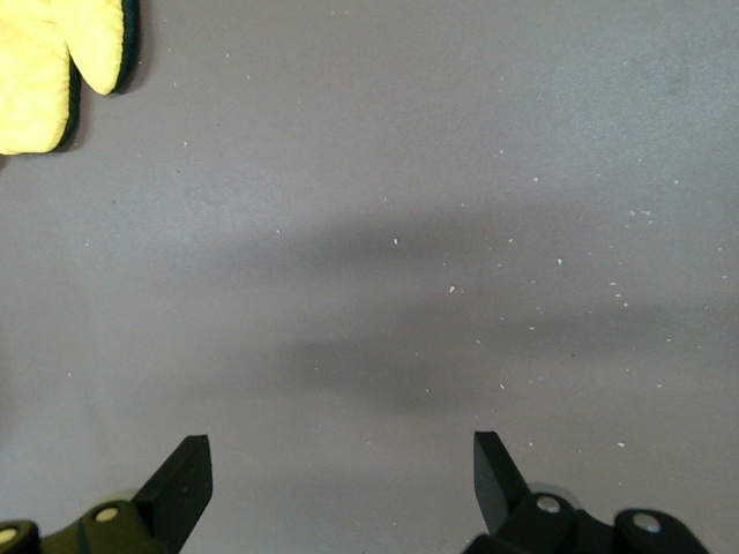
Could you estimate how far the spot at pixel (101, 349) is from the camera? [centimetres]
34.7 cm

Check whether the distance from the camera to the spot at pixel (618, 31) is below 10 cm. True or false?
false

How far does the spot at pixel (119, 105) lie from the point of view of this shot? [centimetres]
29.9 cm

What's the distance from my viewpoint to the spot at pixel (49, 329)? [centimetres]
36.2 cm

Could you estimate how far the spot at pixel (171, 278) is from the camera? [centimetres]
31.3 cm

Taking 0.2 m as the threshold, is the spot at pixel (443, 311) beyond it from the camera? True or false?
true

